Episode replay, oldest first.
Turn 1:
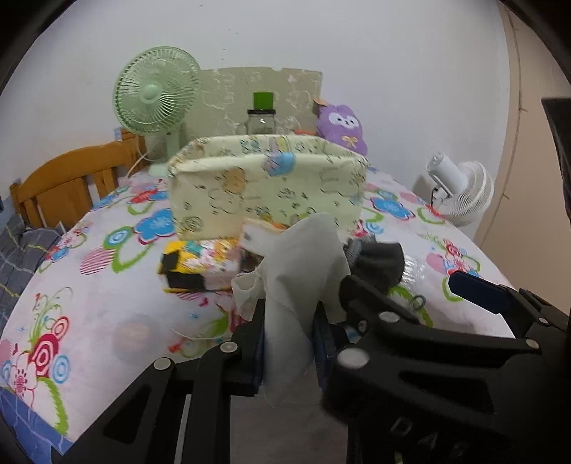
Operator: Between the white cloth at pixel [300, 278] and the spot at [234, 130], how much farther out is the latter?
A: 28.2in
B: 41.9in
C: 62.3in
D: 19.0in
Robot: D
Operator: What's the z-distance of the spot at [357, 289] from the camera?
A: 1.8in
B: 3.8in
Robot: B
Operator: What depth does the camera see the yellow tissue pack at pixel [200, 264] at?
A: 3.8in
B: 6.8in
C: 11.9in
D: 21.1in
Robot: B
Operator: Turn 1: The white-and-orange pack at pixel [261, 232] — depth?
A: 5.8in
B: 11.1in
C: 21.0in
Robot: A
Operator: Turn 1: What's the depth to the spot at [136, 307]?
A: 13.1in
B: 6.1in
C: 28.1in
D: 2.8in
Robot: B
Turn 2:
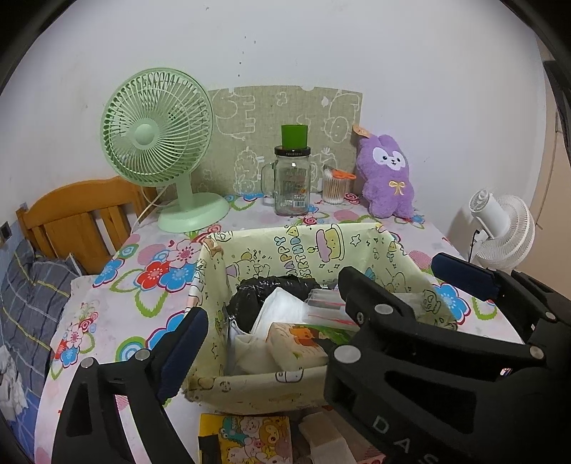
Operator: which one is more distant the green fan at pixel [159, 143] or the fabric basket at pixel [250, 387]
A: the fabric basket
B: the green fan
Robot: B
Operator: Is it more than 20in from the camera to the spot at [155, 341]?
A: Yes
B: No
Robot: B
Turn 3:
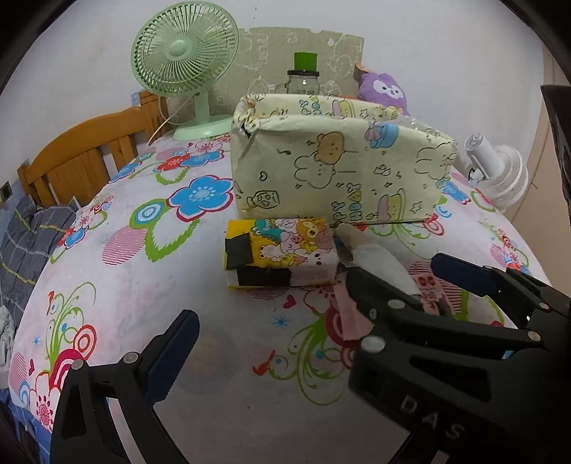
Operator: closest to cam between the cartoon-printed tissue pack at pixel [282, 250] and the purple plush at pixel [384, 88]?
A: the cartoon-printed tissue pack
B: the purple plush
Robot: A
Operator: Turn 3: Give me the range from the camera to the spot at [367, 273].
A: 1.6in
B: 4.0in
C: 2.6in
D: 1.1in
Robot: B
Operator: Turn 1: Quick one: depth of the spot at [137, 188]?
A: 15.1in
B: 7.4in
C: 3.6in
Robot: A
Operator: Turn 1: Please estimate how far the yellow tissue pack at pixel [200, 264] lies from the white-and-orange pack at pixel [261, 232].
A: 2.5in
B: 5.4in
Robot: A
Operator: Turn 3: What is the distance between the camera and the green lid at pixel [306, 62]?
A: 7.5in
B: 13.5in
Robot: B
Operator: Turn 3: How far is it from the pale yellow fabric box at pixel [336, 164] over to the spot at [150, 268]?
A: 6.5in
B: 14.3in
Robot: A
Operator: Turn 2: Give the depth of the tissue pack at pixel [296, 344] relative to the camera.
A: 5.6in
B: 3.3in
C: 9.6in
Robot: A
